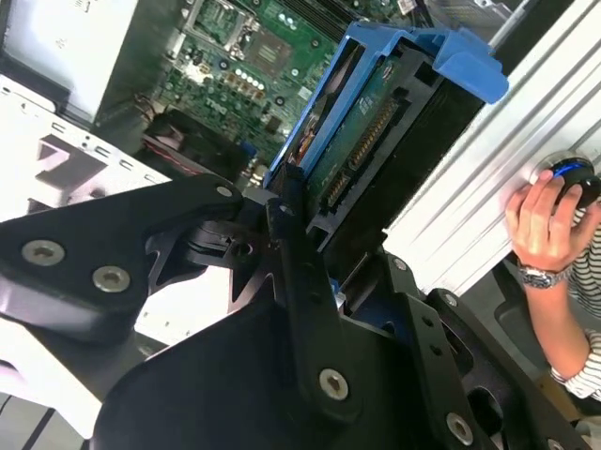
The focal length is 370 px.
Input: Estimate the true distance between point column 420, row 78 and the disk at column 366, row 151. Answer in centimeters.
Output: 2.5 centimeters
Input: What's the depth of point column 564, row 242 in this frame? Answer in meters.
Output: 0.464 meters
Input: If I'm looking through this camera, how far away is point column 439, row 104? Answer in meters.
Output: 0.104 meters
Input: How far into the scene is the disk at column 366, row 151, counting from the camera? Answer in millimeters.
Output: 115 millimeters
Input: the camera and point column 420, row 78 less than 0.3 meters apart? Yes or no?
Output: Yes
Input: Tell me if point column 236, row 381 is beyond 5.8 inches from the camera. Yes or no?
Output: No
